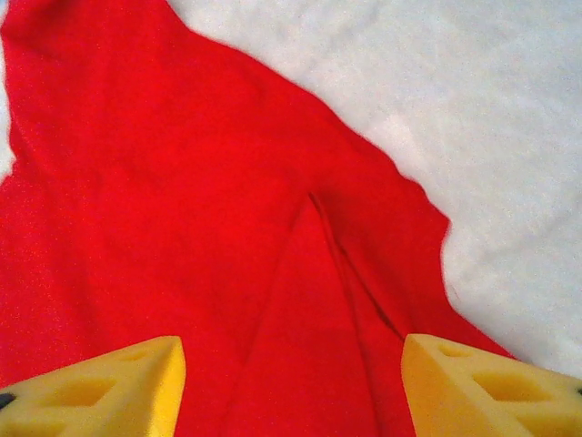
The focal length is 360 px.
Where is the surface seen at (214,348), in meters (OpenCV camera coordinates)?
(-0.050, 0.088, 0.244)

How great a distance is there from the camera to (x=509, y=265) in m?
0.21

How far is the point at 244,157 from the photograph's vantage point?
239 mm

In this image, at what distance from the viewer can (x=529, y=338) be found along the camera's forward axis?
0.21 metres

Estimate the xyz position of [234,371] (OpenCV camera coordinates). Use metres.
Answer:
(-0.036, 0.103, 0.241)

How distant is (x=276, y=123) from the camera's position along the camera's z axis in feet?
0.77

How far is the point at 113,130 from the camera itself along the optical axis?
255mm

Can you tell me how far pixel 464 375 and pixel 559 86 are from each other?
21.2 centimetres

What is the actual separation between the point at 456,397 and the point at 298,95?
20.2 centimetres

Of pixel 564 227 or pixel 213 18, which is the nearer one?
pixel 564 227

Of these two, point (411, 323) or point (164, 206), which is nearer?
point (411, 323)

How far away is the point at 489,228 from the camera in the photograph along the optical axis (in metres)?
0.21

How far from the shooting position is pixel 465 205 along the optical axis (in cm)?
21.5

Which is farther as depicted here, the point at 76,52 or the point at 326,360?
the point at 76,52

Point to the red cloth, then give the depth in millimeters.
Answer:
[273, 273], 236 millimeters

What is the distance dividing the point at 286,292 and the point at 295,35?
16.9 cm

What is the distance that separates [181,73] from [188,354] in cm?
19.4

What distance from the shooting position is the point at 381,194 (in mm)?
220
